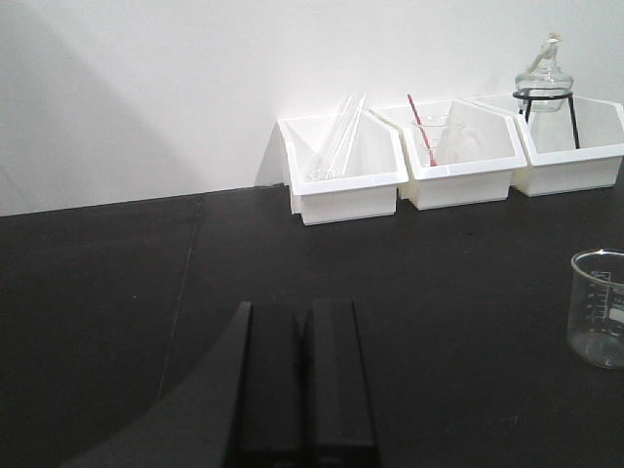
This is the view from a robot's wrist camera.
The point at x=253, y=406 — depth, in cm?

That's 8.3 centimeters.

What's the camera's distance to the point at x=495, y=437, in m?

0.307 meters or so.

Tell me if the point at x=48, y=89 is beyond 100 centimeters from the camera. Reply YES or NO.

NO.

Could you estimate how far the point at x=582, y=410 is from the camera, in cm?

The depth is 32.1 centimeters.

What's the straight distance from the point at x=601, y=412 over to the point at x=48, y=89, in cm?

The distance is about 79.0 centimeters.

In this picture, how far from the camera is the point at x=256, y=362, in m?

Around 0.093 meters.

